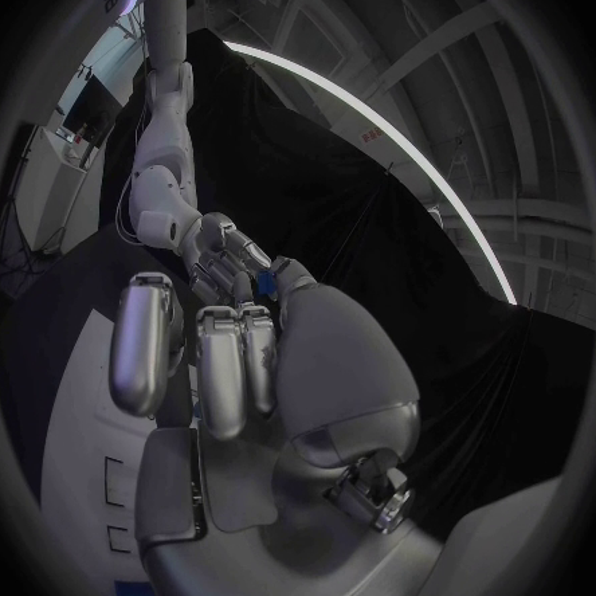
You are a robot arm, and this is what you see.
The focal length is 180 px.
What's the z-distance of point column 230, row 134 from the camera (cm)? Format: JSON
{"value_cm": 78.2}

Of point column 289, row 231 and point column 402, row 137, which lies nearer to the camera? Format: JSON
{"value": "point column 289, row 231"}

What's the depth of point column 423, row 361 in this frame (cm)? Format: JSON
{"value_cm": 80.1}

